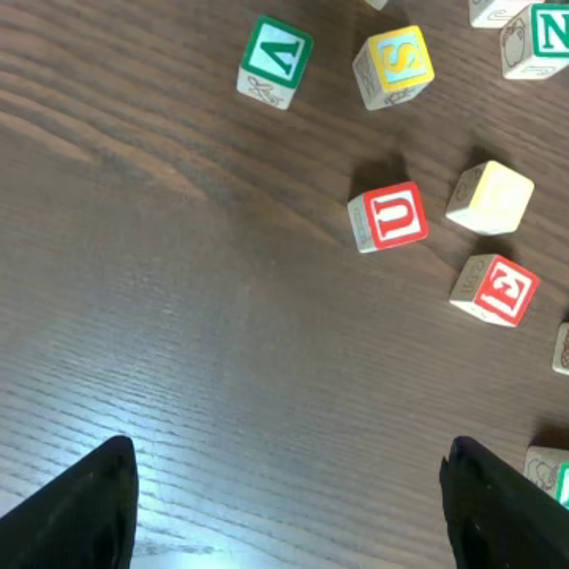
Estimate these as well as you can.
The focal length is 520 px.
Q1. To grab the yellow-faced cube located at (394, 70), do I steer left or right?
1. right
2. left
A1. 1.

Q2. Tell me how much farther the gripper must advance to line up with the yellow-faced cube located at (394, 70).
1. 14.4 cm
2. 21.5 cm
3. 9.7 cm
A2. 2.

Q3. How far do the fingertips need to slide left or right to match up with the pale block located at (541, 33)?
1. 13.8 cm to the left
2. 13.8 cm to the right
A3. 2.

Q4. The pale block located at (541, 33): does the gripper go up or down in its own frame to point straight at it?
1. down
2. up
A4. 2.

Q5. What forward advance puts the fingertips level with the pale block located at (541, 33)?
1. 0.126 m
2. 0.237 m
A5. 2.

